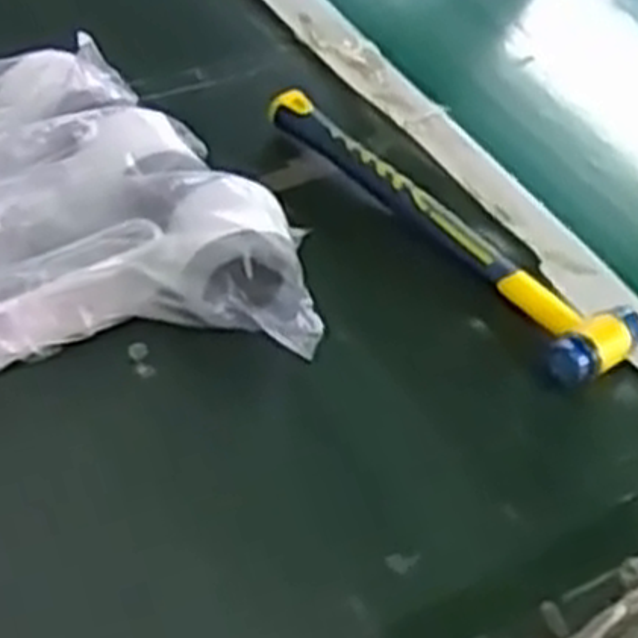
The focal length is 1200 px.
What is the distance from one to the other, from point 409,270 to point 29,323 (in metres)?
0.20

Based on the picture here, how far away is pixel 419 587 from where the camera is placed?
518mm

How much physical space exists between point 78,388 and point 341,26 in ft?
1.15

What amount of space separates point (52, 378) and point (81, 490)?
58mm

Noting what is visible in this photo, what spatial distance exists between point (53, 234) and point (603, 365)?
276 millimetres

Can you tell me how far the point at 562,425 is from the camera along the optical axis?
58.4 cm

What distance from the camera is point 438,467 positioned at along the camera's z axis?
21.86 inches

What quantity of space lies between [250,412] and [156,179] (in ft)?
0.40

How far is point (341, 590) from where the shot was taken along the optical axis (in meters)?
0.52

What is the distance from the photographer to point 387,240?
2.130 ft

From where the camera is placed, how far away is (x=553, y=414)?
586 millimetres

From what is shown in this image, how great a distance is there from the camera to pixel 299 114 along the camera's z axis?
69.3cm

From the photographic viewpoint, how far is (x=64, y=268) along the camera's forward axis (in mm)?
542

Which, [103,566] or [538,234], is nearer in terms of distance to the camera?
[103,566]

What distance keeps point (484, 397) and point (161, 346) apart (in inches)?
6.20

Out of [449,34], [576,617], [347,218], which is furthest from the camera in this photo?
[449,34]

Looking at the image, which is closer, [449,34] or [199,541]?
[199,541]

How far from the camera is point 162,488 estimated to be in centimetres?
54.7

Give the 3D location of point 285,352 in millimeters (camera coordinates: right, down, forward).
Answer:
(-16, 16, 578)

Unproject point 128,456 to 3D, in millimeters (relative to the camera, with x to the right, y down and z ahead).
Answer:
(-89, 64, 554)

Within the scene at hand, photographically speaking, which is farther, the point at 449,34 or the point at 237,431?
the point at 449,34

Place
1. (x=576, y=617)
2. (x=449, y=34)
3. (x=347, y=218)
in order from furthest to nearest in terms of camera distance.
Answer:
(x=449, y=34) > (x=347, y=218) > (x=576, y=617)

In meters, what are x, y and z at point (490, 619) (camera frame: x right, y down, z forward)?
(0.070, 0.124, 0.507)
